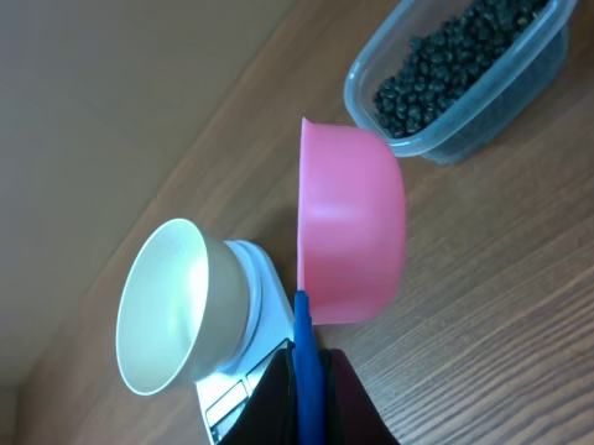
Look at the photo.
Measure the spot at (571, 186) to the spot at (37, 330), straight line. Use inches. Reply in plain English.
In the real scene, the spot at (571, 186) and the spot at (37, 330) are separated by 38.1 inches, point to point.

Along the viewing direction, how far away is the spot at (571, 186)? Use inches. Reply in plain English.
The scene depth at the spot at (571, 186) is 10.1 inches.

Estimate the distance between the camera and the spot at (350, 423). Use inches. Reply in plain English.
The spot at (350, 423) lies at roughly 2.4 inches from the camera.

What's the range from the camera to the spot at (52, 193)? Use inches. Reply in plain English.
Relative to the camera, the spot at (52, 193) sits at a depth of 25.5 inches.

